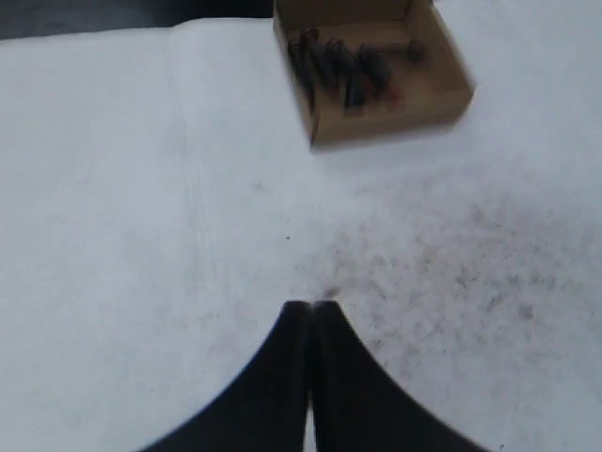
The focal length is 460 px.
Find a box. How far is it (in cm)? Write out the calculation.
Location: (395, 120)
Opposite edges: (293, 74), (454, 46)
Size in pixels = √((454 − 293)² + (74 − 46)²) = 163 px
Real size ≈ 16.1 cm
Distance = focal length × real size ÷ size in pixels = 460 × 16.1 ÷ 163 = 45.4 cm
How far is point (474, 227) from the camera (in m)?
0.423
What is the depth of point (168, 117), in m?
0.447
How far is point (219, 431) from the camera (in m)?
0.064
